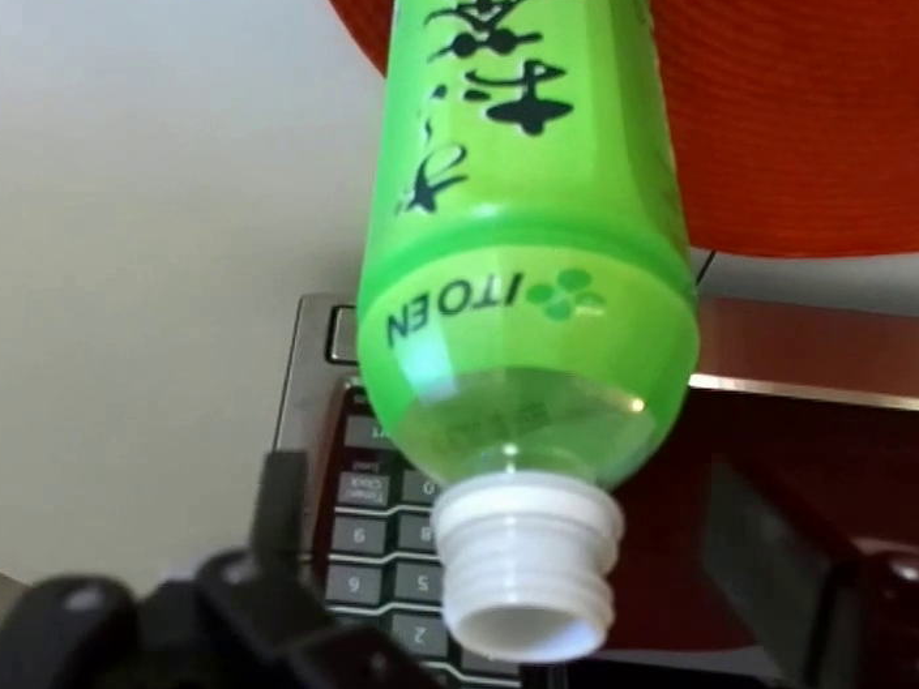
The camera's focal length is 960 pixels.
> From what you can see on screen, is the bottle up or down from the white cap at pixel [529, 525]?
Up.
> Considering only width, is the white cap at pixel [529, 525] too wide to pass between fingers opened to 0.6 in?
Yes.
